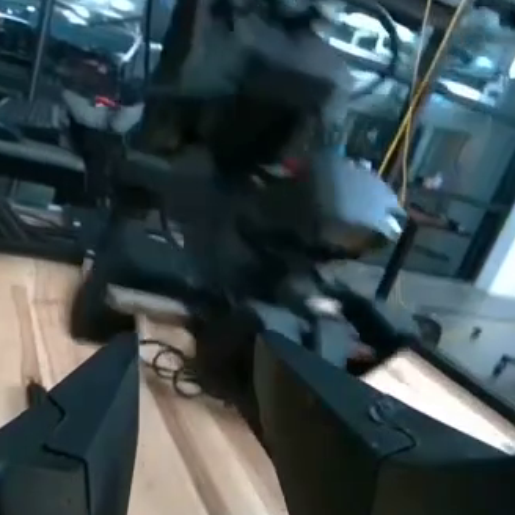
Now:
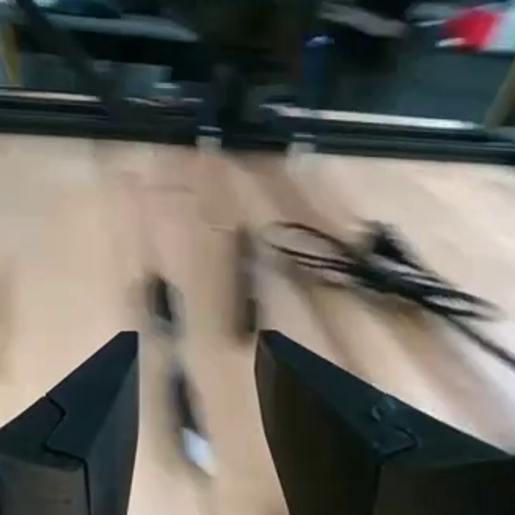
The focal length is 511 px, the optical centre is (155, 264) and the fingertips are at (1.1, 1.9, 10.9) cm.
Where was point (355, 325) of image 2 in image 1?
[203, 432]
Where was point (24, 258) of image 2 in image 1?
out of view
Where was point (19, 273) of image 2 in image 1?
out of view
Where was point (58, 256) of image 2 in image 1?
out of view
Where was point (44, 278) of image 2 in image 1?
out of view
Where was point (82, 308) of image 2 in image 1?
out of view
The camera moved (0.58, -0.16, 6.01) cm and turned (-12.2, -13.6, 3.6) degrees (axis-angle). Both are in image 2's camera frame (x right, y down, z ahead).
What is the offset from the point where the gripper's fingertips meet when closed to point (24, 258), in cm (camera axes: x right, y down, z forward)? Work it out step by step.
Match in image 1: out of view, so can't triangulate
Depth ≈ 34.6 cm
Right of the camera = (x − centre x) × depth ÷ focal length = (24 − 155) × 34.6 ÷ 511 = -8.9 cm
Down from the camera = (y − centre y) × depth ÷ focal length = (258 − 264) × 34.6 ÷ 511 = -0.4 cm
From the fingertips = (right, down, depth) − fingertips = (-8.9, -0.4, 34.6) − (1.1, 1.9, 10.9) = (-10.0, -2.3, 23.7) cm
Is that point where the fingertips would close? no
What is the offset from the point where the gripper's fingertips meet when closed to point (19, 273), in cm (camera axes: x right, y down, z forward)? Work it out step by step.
Match in image 1: out of view, so can't triangulate
Depth ≈ 33.0 cm
Right of the camera = (x − centre x) × depth ÷ focal length = (19 − 155) × 33.0 ÷ 511 = -8.8 cm
Down from the camera = (y − centre y) × depth ÷ focal length = (273 − 264) × 33.0 ÷ 511 = 0.6 cm
From the fingertips = (right, down, depth) − fingertips = (-8.8, 0.6, 33.0) − (1.1, 1.9, 10.9) = (-9.9, -1.3, 22.1) cm
Is that point where the fingertips would close? no
